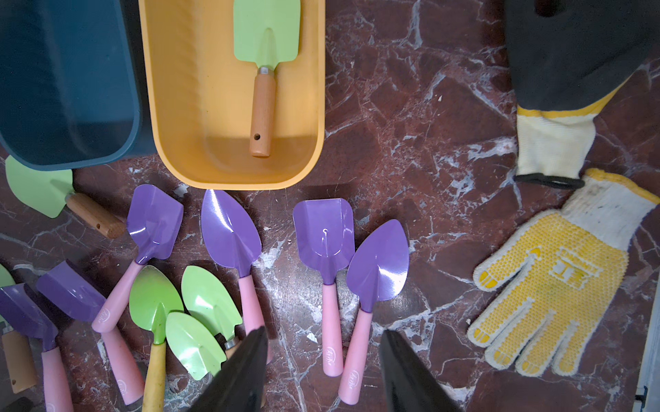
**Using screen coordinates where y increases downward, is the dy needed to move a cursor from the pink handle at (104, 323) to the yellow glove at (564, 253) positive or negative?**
negative

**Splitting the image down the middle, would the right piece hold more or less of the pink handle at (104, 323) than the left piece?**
less

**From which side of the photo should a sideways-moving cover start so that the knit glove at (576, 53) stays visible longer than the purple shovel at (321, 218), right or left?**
left

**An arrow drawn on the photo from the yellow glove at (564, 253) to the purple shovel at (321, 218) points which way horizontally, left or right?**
left

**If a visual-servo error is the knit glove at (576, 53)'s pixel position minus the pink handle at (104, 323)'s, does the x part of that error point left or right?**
right

